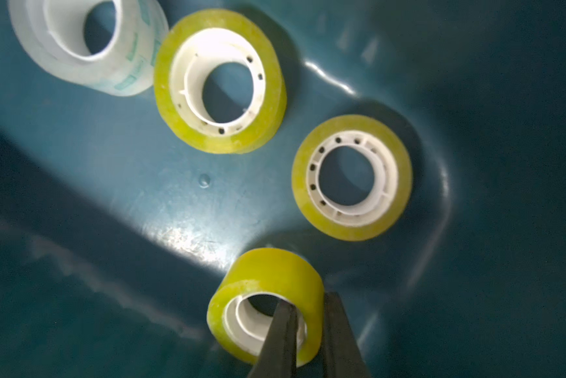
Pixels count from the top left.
<question>depth from camera for the held tape roll near (271, 274)</question>
<answer>Approximately 8.5 cm.</answer>
<question>Measure the held tape roll near (271, 274) to the corner yellow roll near (403, 189), straight line.</question>
<answer>Approximately 6.1 cm.</answer>
<question>the corner yellow roll near (403, 189) broader than 10 cm</question>
<answer>No.</answer>
